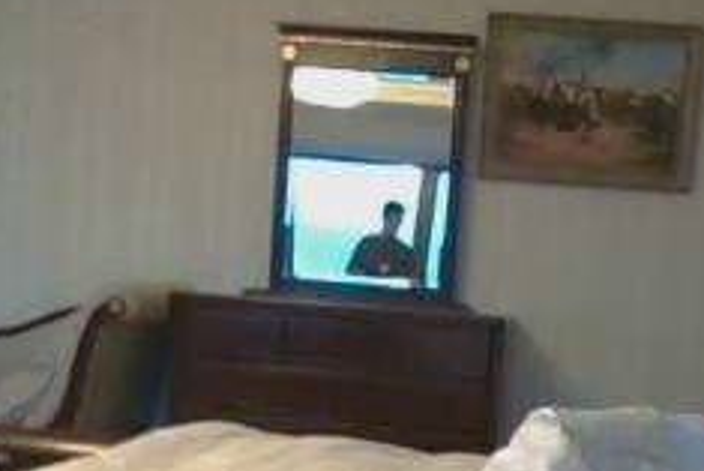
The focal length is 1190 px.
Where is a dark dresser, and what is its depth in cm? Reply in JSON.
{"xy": [399, 373], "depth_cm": 405.2}
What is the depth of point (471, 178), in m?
4.45
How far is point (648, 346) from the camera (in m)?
4.46
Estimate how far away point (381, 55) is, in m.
4.39
